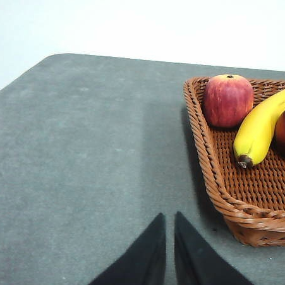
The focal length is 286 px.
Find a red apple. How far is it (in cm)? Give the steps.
Position in the image: (228, 100)
Endpoints: (228, 74), (228, 128)
Span in the image = 128 - 74 = 54 px
True span: about 7.2 cm
Depth = focal length * true span / span in the image = 286 * 7.2 / 54 = 38.1 cm
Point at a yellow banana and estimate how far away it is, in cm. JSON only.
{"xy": [273, 116], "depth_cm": 36.2}
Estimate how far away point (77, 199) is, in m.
0.28
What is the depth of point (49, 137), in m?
0.37
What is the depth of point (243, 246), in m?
0.25
